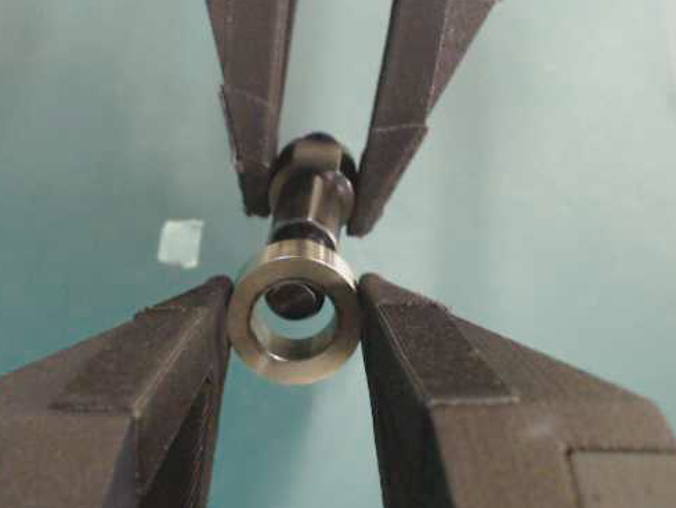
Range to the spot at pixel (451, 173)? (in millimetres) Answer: about 219 mm
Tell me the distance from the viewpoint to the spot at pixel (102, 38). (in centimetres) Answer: about 21.1 cm
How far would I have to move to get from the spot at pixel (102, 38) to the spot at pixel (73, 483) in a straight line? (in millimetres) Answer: about 163 mm
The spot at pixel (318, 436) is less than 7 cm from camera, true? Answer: no
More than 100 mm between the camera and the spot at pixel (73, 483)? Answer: no
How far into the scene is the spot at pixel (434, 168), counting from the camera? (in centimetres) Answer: about 21.9 cm
